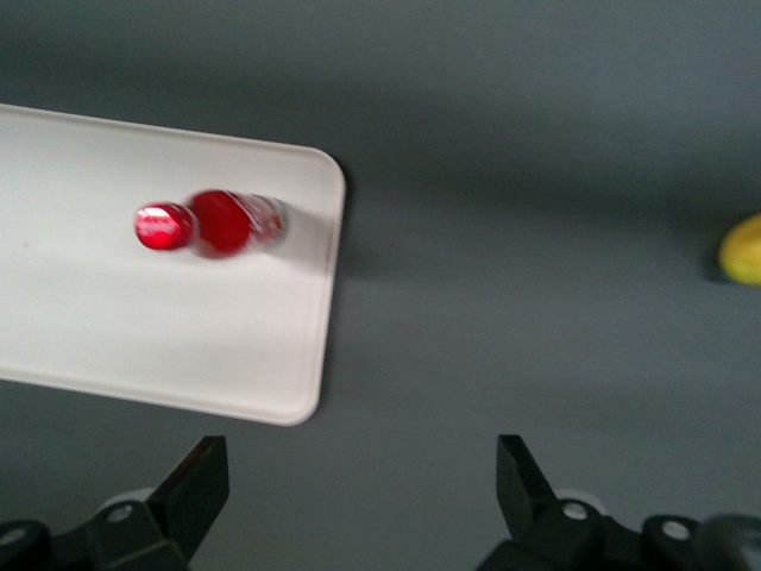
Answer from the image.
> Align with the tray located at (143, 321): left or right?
Left.
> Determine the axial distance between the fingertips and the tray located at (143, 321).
11.8 in.
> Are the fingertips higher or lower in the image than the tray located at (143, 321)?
Lower.
